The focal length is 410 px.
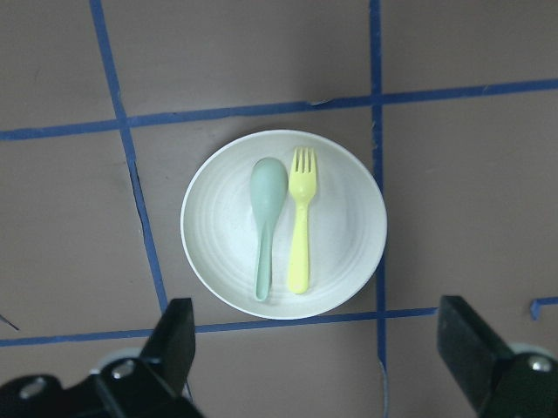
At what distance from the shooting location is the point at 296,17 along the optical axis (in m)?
0.348

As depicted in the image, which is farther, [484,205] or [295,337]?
[295,337]

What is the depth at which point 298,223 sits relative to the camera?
0.405m

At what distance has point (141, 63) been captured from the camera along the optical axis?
359mm

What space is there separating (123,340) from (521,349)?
45.3cm

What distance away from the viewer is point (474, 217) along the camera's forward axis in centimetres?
41.2

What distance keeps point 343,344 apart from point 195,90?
1.036 ft

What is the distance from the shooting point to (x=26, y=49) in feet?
1.161

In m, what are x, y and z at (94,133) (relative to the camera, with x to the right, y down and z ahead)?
(-0.178, -0.069, 0.379)

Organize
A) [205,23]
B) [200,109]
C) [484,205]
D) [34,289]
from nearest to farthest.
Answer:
[205,23], [200,109], [484,205], [34,289]

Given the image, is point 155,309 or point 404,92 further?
point 155,309

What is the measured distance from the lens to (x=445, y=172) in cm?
39.6

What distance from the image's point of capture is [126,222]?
0.411 metres

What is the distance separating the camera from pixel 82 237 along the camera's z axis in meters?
0.416

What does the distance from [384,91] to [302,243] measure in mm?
164

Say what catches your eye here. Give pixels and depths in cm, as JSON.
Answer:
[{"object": "pale-yellow fork", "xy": [302, 235], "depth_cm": 40.8}, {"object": "grey-green spoon", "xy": [267, 219], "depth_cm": 40.4}]

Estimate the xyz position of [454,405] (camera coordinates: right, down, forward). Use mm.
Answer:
(205, 242, 496)

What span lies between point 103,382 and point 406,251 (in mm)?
372
